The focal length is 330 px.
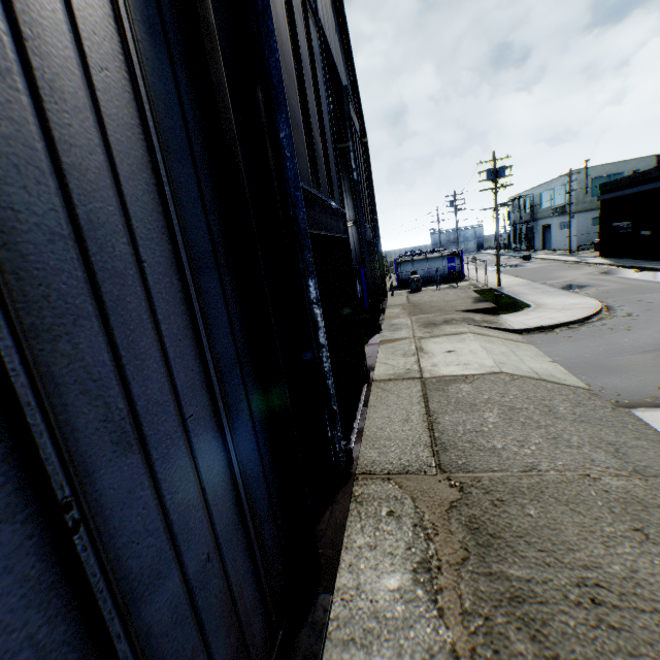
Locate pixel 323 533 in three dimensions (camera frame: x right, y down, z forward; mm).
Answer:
(-98, 2977, 4824)

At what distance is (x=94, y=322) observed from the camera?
1.71m

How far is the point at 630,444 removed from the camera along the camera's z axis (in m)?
6.11

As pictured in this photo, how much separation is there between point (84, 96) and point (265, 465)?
3.20 meters

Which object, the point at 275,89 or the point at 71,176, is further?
the point at 275,89

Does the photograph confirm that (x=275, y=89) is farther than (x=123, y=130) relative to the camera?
Yes

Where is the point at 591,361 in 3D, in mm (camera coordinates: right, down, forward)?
(8541, 1028, 10781)

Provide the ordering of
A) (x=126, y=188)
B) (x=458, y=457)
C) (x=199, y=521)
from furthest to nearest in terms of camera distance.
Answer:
(x=458, y=457) → (x=199, y=521) → (x=126, y=188)

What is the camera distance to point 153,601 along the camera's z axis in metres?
1.89

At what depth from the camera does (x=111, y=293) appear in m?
1.83

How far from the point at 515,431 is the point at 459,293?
58.9ft

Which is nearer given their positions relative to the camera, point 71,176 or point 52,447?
point 52,447

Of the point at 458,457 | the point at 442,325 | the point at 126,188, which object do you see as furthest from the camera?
the point at 442,325

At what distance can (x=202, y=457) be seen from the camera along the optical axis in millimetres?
2449

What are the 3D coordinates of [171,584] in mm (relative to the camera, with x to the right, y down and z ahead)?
(-975, 1566, 2033)

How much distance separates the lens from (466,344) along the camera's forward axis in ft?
39.9

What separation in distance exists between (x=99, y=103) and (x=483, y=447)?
7.03 metres

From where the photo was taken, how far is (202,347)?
259 cm

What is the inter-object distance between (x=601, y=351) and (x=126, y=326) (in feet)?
46.9

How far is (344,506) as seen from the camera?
17.3ft

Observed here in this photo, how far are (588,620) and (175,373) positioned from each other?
4637mm

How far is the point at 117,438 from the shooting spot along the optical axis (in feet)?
5.81

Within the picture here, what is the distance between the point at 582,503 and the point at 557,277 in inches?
1095
